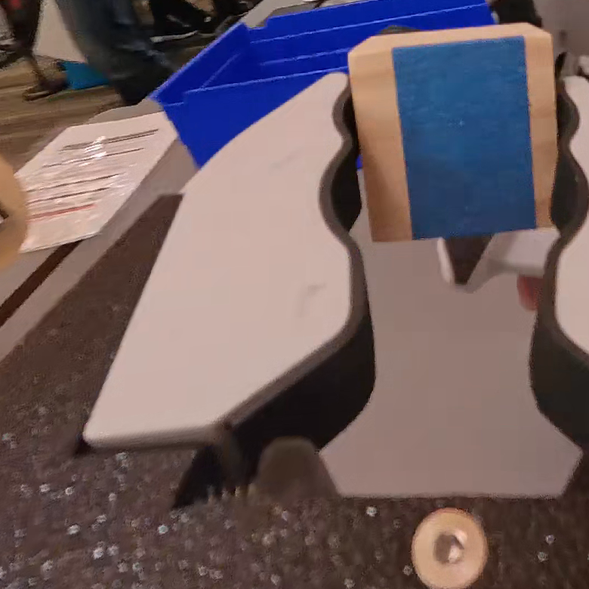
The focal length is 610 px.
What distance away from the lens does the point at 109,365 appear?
0.260 feet

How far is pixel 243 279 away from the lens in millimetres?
84

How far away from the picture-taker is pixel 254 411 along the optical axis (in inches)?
2.82

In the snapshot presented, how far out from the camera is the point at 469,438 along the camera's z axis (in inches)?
12.10

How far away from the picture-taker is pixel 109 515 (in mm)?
68

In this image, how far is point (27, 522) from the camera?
0.227 ft

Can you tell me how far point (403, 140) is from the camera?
0.111 metres

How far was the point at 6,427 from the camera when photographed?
0.251 feet
